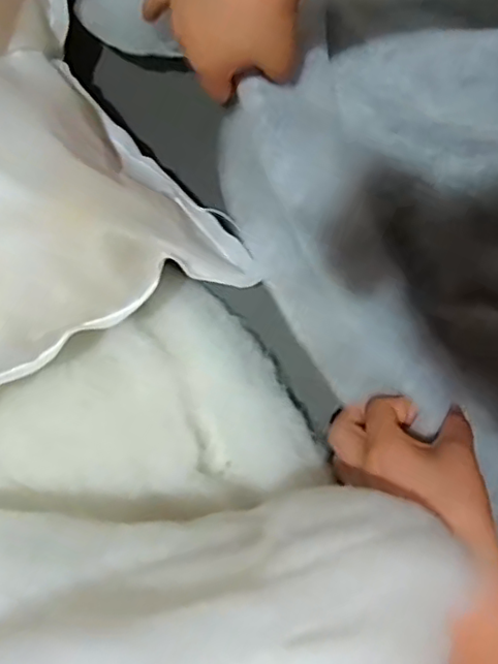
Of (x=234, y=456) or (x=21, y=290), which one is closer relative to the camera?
(x=21, y=290)

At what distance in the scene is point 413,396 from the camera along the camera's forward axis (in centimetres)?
43.7

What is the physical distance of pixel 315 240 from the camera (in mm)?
422

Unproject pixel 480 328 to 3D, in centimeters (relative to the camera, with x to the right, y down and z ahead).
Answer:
(17.8, -0.3, 45.9)

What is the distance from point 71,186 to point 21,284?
2.44 inches

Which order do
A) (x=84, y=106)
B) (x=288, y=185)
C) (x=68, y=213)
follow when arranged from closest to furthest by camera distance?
1. (x=68, y=213)
2. (x=288, y=185)
3. (x=84, y=106)

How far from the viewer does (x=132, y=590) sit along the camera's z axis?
377mm

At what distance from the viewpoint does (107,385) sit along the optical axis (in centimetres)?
48.4

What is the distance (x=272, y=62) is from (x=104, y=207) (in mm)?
137

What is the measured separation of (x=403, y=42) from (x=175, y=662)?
43.1cm

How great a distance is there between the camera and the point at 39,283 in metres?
0.37

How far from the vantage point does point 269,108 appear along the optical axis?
0.41 m

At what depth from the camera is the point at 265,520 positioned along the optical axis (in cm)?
40.4

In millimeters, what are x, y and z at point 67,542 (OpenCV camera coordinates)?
(-103, 120, 412)

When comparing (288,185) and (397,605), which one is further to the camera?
(288,185)

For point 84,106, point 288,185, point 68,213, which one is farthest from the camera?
point 84,106

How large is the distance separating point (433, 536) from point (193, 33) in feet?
1.07

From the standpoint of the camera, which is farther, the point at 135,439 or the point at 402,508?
the point at 135,439

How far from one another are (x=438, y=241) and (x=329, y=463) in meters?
0.19

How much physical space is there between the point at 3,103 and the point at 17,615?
11.36 inches

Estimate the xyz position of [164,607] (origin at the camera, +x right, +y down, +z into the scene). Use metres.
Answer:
(-0.040, 0.138, 0.357)

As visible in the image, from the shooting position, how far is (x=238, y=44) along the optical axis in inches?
14.31

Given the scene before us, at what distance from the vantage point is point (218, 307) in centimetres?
50.5
